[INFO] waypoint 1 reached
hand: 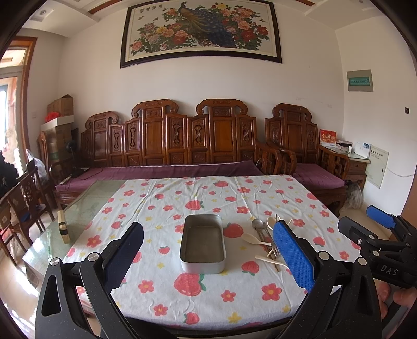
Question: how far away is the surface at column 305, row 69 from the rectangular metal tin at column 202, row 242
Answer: 209 cm.

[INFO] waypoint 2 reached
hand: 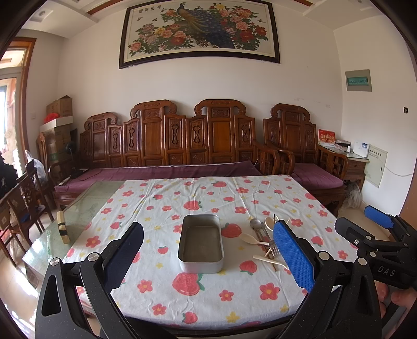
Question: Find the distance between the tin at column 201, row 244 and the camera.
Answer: 48 cm.

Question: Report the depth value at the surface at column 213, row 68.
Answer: 139 cm.

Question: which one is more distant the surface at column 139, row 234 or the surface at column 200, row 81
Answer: The surface at column 200, row 81.

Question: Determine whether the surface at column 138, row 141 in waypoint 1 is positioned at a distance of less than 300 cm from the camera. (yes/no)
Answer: Yes.

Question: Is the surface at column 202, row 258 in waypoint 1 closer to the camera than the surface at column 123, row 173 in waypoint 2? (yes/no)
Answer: Yes.

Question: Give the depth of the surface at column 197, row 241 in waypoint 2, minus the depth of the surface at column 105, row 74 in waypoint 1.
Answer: -82 cm.

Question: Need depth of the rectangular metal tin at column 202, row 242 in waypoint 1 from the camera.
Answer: 49 cm.

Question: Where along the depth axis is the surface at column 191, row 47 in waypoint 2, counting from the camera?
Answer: 127 cm.

